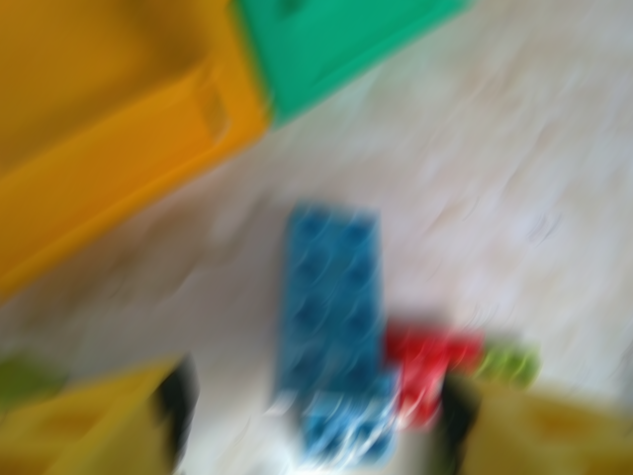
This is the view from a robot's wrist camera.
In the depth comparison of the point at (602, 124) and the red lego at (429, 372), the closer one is the red lego at (429, 372).
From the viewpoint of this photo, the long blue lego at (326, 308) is 12.2 centimeters away.
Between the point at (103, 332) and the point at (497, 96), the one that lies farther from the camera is the point at (497, 96).
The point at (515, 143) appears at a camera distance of 17.6 centimeters.
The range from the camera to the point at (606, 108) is 18.7 centimeters.
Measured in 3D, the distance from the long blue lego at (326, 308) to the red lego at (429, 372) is 5.0 centimeters.
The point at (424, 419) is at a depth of 13.7 centimeters.
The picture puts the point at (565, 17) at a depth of 18.7 centimeters.
